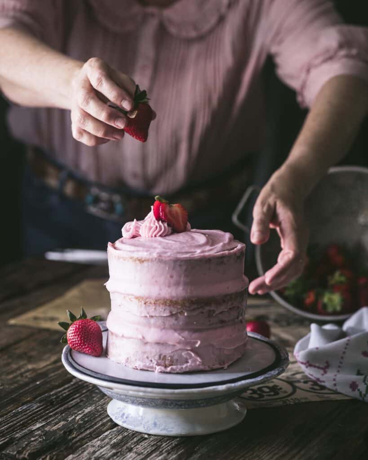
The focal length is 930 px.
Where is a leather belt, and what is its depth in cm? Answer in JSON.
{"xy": [129, 200], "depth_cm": 152.3}
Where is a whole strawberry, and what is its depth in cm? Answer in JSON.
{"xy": [139, 116], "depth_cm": 96.7}
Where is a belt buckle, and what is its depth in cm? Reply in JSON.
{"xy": [104, 204], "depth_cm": 152.2}
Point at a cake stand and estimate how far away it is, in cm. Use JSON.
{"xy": [179, 391], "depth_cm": 84.8}
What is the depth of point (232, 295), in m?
0.92
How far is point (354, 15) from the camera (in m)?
1.96
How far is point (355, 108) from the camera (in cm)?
125.9
